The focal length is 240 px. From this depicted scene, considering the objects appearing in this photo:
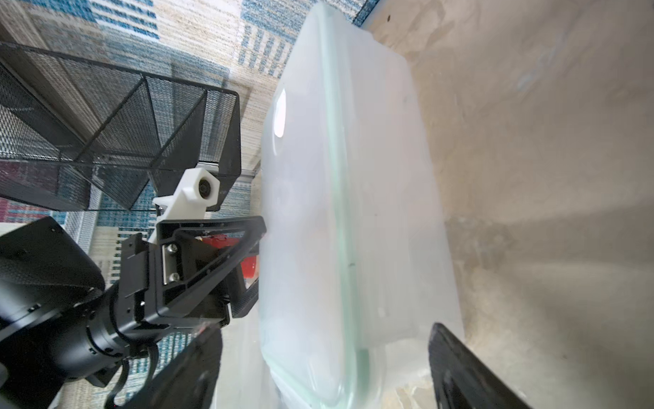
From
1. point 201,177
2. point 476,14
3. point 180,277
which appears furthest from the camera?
point 201,177

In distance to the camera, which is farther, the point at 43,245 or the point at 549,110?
the point at 43,245

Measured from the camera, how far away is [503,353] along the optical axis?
108 millimetres

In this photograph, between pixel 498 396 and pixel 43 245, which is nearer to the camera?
pixel 498 396

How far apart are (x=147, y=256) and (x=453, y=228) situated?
0.653 feet

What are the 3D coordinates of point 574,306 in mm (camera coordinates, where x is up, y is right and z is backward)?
(-35, 91, -89)

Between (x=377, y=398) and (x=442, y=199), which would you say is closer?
(x=377, y=398)

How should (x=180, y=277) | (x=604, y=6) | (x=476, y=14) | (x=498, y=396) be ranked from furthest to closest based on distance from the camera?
1. (x=180, y=277)
2. (x=476, y=14)
3. (x=604, y=6)
4. (x=498, y=396)

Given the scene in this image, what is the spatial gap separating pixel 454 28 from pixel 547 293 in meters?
0.137

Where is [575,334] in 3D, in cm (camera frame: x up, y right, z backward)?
(-4.4, 9.0, -8.8)

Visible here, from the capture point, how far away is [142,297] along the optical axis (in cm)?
16.6

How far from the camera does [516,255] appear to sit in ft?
0.347

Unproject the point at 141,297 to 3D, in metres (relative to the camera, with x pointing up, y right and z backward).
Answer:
(-0.060, -0.129, -0.166)

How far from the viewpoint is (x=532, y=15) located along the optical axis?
105mm

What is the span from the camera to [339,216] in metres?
0.096

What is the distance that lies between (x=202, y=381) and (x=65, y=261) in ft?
0.589

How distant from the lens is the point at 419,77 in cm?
16.0

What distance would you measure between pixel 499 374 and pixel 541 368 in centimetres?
1.8

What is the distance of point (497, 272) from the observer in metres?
0.112

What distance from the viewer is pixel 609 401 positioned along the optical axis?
0.081 m

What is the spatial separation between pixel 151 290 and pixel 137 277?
20mm

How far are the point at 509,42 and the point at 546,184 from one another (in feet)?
0.215

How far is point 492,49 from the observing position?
0.119 metres
